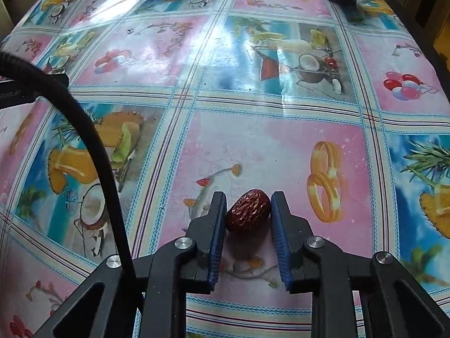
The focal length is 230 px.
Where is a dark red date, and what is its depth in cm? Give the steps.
Location: (251, 208)
Edge pixels: (231, 231), (266, 194)
Apparent size = √((266 - 231)² + (231 - 194)²) = 51 px
Real size ≈ 2.7 cm
Depth = focal length × real size / apparent size = 230 × 2.7 / 51 = 12.2 cm
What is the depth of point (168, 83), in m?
0.183
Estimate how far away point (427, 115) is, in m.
0.157
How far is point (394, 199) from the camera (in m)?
0.126
